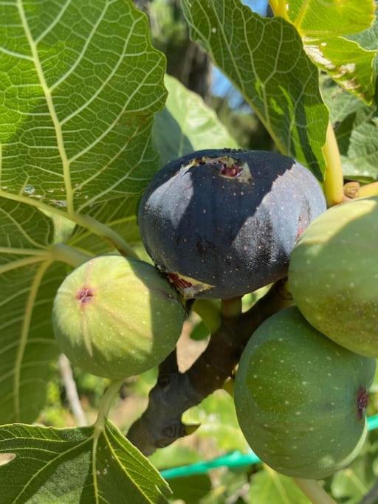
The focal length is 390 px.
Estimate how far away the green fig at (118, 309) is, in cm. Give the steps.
Opposite edges: (52, 317), (185, 317)
Real size: about 3.8 cm
Size in pixels = 185 - 52 = 133 px
Depth = focal length * real size / size in pixels = 390 * 3.8 / 133 = 11.1 cm
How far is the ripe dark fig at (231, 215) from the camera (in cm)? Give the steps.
Opposite edges: (137, 210), (326, 209)
Real size: about 5.1 cm
Size in pixels = sqrt((326 - 137)^2 + (210 - 209)^2) = 189 px
Depth = focal length * real size / size in pixels = 390 * 5.1 / 189 = 10.5 cm
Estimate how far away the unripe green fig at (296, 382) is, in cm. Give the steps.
Opposite edges: (295, 307), (296, 478)
Real size: about 4.6 cm
Size in pixels = sqrt((296 - 295)^2 + (478 - 307)^2) = 171 px
Depth = focal length * real size / size in pixels = 390 * 4.6 / 171 = 10.5 cm
